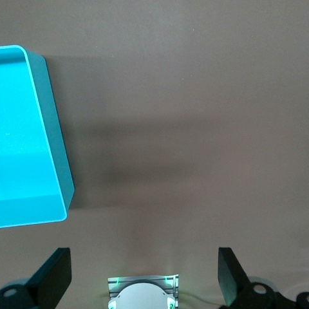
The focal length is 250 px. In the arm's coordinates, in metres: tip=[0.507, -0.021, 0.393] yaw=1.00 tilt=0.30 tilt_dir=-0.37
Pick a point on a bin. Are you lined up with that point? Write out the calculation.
Bin: pixel (50, 138)
Spot straight below the gripper: (144, 118)
Error right in the image ≈ -0.170 m
Error up in the image ≈ -0.012 m
Image right, in the arm's axes = (cos(yaw), sin(yaw)) = (cos(1.00), sin(1.00)) = (0.540, 0.841)
Image up, in the arm's axes = (-sin(yaw), cos(yaw)) = (-0.841, 0.540)
Move = error right * image right + error up * image up = -0.170 * (0.540, 0.841) + (-0.012) * (-0.841, 0.540) = (-0.082, -0.149) m
New position = tip + move = (0.507, -0.021) + (-0.082, -0.149) = (0.425, -0.170) m
Length of the move = sqrt((-0.082)^2 + (-0.149)^2) = 0.170 m
Lined up (within 0.02 m)? 0.170 >= 0.02, so no
